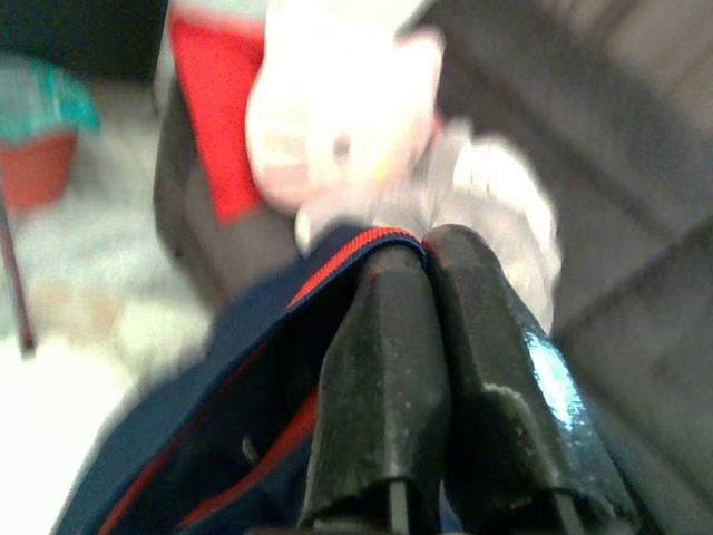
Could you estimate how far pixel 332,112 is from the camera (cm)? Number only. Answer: 73
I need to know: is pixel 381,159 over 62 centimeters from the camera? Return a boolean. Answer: True
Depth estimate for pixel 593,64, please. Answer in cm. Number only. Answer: 95
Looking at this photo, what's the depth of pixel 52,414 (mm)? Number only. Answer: 828
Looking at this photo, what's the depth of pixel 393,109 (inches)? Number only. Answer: 31
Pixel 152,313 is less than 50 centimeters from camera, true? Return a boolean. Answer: False
